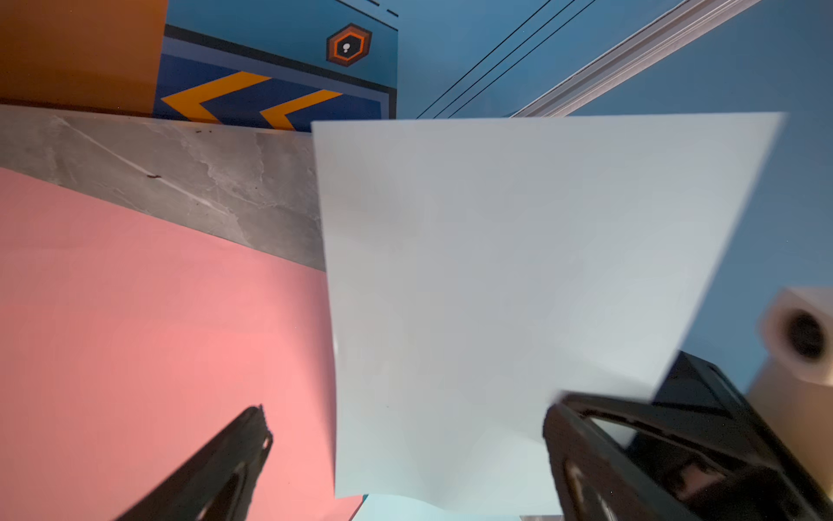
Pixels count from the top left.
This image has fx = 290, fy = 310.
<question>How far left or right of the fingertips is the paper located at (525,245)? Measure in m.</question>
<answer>0.060 to the right</answer>
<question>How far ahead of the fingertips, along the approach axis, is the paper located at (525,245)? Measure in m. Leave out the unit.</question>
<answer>0.073</answer>
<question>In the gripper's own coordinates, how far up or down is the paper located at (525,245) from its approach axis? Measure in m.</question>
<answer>0.025 up</answer>
